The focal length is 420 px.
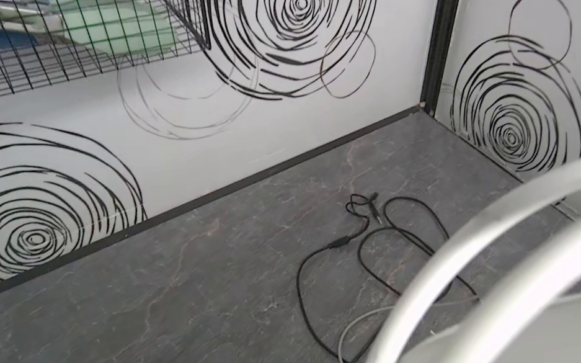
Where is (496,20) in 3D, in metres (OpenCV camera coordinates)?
(0.376, -0.271, 0.727)

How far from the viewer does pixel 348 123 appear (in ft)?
2.798

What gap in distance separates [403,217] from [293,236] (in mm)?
183

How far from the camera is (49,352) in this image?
0.550m

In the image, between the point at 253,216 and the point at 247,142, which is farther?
the point at 247,142

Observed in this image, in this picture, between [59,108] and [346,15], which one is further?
[346,15]

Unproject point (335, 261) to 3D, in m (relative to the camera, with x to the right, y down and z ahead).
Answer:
(0.070, 0.114, 0.612)

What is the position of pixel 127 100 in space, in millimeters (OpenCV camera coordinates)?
(-216, -100, 633)

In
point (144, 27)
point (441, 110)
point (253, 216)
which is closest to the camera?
point (144, 27)

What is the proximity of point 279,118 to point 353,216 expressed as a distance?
0.218 m

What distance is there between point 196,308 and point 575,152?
0.661 metres

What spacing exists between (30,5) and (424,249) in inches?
20.48

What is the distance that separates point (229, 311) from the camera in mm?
566

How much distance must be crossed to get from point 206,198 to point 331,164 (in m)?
0.226

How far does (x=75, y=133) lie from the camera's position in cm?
62.4

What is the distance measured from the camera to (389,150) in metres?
0.794

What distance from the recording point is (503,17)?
71.3cm

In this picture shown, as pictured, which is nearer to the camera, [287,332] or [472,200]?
[287,332]

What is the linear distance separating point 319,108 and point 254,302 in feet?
1.232

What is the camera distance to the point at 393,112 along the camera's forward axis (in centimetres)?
89.6

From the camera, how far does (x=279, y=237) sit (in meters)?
0.655

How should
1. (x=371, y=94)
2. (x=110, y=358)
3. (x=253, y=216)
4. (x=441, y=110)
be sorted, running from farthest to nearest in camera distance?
(x=441, y=110) > (x=371, y=94) > (x=253, y=216) > (x=110, y=358)

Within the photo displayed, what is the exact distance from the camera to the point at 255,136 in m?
0.763
